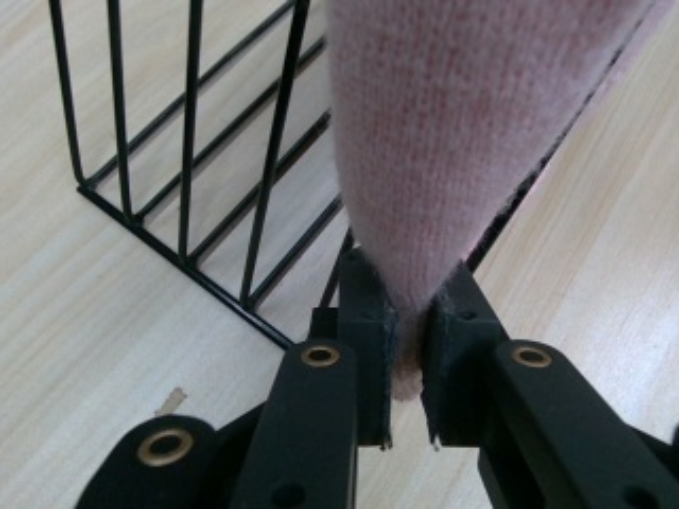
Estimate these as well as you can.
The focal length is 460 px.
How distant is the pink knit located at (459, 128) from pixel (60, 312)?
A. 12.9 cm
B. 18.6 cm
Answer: B.
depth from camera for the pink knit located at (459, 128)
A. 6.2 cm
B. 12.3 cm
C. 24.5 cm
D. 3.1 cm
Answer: A.
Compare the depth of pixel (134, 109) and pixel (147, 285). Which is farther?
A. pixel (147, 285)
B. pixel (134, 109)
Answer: B.
